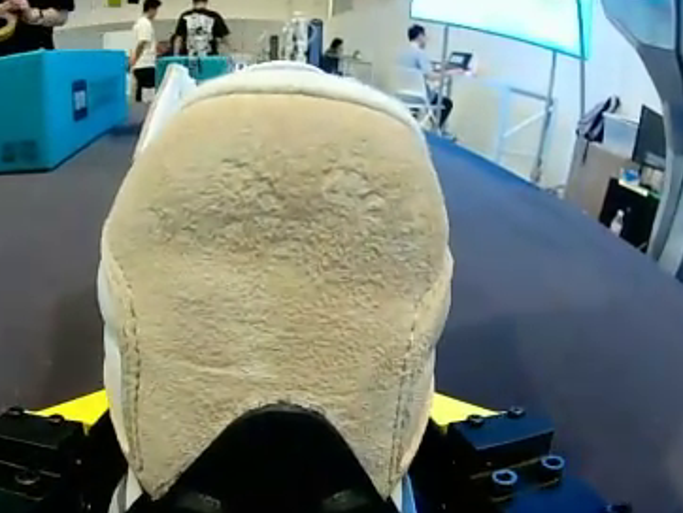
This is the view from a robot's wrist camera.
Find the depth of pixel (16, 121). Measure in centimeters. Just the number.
30.9
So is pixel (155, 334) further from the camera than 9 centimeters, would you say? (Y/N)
N
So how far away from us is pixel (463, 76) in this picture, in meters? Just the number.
3.416
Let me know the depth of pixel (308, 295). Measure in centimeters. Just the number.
6.9
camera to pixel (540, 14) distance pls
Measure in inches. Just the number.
63.1
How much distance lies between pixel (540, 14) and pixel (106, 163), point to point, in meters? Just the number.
2.127
